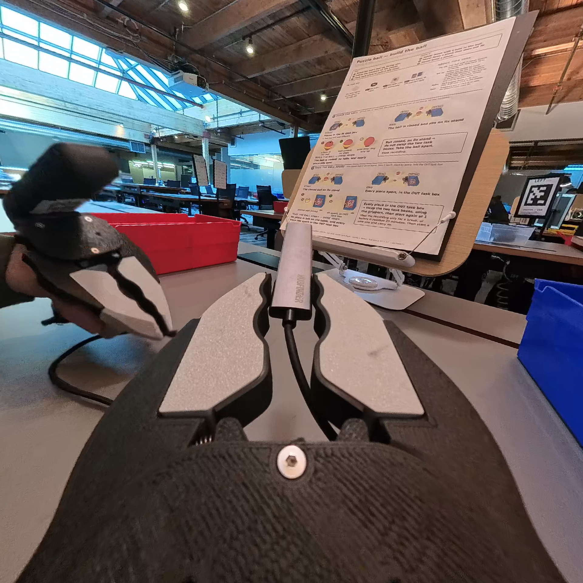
What distance separates the red bin near [179, 240] from the spot at [415, 136]? Reply in plain English.
=> The real-world distance between the red bin near [179, 240] and the spot at [415, 136] is approximately 476 millimetres.
Out of the spot at [218, 43] and the red bin near [179, 240], which one is the farther away? Reply in plain English.
=> Given the spot at [218, 43] and the red bin near [179, 240], the farther one from the lens is the spot at [218, 43].
Range to the blue bin near [555, 347]? Reply in plain English.
=> From the viewpoint of this photo, the blue bin near [555, 347] is 245 millimetres away.
From the viewpoint of this shot, is the spot at [376, 507] under 21 millimetres away? Reply YES or NO.
=> NO
In terms of distance to the camera, which is greater: the spot at [570, 84] or the document stand near [378, 284]? Reply in plain English.
=> Comparing how far the spot at [570, 84] and the document stand near [378, 284] are from the camera, the farther is the spot at [570, 84].
